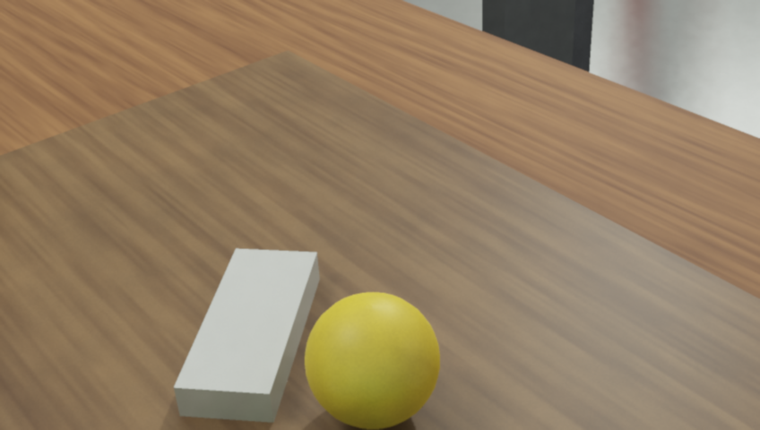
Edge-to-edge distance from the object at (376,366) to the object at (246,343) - 1.2 centimetres
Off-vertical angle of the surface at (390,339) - 54 deg
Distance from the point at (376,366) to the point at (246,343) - 6.3 centimetres
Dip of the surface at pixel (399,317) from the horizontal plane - 25 deg
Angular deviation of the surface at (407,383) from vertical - 14 deg
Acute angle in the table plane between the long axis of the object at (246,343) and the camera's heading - 10 deg
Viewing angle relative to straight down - 56 deg
